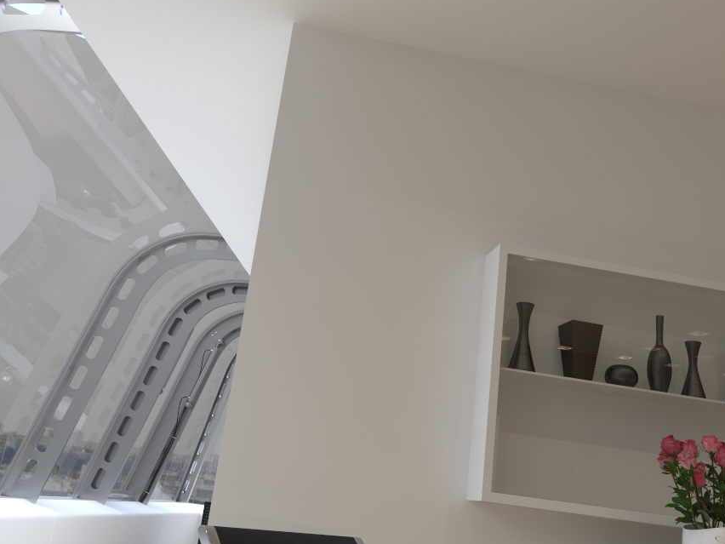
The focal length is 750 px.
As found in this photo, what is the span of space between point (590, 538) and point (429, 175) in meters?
1.49

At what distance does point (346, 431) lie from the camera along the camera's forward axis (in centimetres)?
269

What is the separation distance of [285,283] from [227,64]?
1249mm

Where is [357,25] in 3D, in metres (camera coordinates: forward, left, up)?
(3.07, 0.02, 1.00)

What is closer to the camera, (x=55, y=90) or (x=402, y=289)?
(x=402, y=289)

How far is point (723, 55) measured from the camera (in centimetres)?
298

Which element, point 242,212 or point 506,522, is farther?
point 242,212

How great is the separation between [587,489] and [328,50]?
1958 millimetres

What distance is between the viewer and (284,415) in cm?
267

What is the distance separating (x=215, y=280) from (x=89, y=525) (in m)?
2.80

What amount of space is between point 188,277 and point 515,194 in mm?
5523

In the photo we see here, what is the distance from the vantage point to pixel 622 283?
2.85 meters

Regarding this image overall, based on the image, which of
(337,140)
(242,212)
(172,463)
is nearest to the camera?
(337,140)

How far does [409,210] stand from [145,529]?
694cm

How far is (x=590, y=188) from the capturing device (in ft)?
10.3

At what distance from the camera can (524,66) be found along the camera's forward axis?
321 cm

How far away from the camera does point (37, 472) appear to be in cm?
645

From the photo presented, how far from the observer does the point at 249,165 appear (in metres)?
4.53

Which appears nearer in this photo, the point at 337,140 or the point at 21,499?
the point at 337,140

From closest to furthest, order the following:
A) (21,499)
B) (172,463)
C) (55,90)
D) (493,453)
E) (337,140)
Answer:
1. (493,453)
2. (337,140)
3. (55,90)
4. (21,499)
5. (172,463)

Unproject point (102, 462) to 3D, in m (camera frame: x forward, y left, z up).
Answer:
(7.96, 2.76, -2.02)

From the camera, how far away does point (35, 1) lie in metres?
3.74

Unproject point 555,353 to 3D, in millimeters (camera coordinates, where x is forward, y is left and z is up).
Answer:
(2728, -695, -295)
